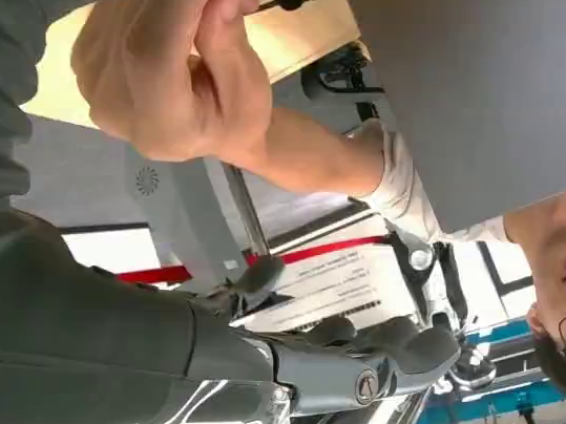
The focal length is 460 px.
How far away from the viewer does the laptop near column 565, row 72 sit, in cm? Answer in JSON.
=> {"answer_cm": 29.8}
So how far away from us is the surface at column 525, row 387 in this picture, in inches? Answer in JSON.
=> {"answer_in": 134.7}
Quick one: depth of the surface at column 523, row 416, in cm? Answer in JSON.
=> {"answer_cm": 339.1}
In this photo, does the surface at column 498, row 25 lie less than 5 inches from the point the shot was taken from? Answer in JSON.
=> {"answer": false}
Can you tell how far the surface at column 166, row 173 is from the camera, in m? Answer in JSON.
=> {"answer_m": 1.473}
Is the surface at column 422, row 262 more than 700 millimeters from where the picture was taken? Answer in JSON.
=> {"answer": true}
